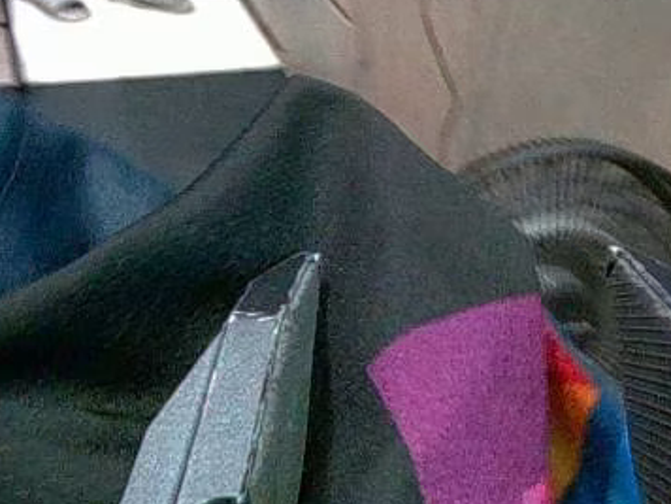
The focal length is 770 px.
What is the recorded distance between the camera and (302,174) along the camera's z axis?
125 millimetres

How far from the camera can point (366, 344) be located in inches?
4.35

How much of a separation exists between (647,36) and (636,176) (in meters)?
0.203

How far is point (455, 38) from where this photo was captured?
104.0 cm

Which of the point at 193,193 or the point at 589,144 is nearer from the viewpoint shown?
the point at 193,193

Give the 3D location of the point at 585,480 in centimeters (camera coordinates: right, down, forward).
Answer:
(3.6, 3.3, 11.4)

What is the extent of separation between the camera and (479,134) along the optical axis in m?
1.025

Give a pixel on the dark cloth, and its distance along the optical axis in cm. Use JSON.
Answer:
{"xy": [98, 448], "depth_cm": 9.6}

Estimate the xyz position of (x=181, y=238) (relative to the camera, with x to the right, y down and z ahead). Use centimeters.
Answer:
(-2.1, -0.2, 10.8)

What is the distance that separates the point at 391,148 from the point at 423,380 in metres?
0.046

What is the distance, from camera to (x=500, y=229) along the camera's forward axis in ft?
0.439

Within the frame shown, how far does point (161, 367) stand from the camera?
0.352 feet

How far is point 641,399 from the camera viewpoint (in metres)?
0.087

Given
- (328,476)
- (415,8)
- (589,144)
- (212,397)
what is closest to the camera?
(212,397)

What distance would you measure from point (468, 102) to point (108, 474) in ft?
3.257

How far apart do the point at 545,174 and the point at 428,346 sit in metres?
0.537

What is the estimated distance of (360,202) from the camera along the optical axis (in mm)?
126

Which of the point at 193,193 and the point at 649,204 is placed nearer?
the point at 193,193
